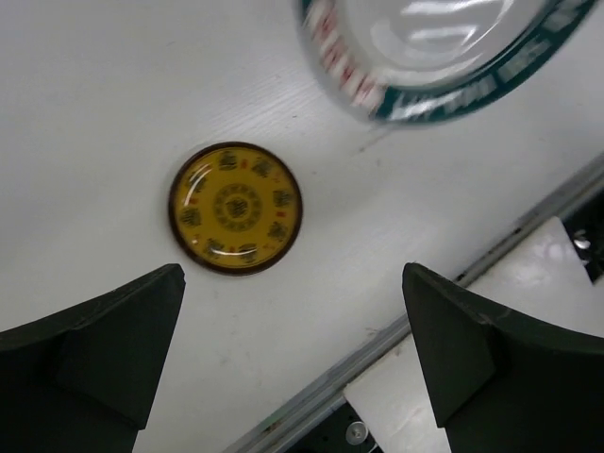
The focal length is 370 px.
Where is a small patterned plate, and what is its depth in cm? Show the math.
Location: (236, 198)
Edge pixels: (169, 209), (302, 209)
Apparent span = 302 - 169 = 133 px
Real span ≈ 14.8 cm
Depth = focal length × real span / apparent span = 370 × 14.8 / 133 = 41.2 cm
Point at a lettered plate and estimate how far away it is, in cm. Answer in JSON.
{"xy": [408, 60], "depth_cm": 22.6}
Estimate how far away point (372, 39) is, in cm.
21.0
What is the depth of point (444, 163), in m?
0.499
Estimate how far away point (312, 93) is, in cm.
45.0
